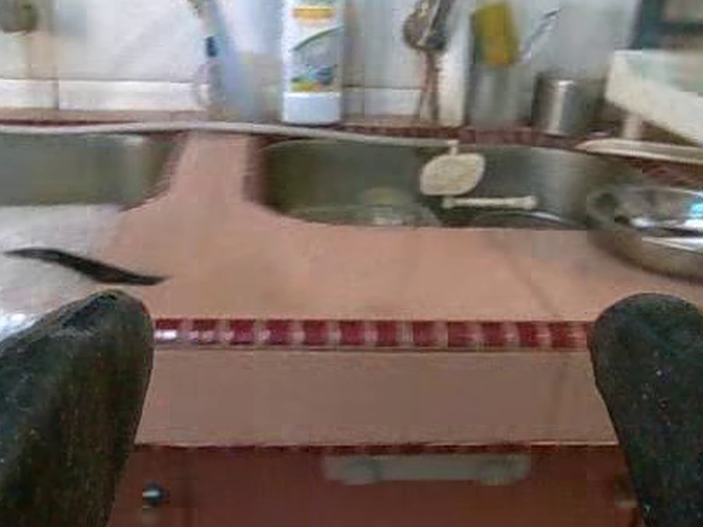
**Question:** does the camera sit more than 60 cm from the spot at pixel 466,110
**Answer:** Yes

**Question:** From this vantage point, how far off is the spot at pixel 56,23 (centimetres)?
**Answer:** In camera coordinates, the spot at pixel 56,23 has a depth of 81.9 cm.

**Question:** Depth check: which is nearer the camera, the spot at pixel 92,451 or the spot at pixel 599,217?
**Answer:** Of the spot at pixel 599,217 and the spot at pixel 92,451, the one nearer the lens is the spot at pixel 92,451.

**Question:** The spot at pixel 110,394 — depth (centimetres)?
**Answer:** The distance between the lens and the spot at pixel 110,394 is 8.1 cm.

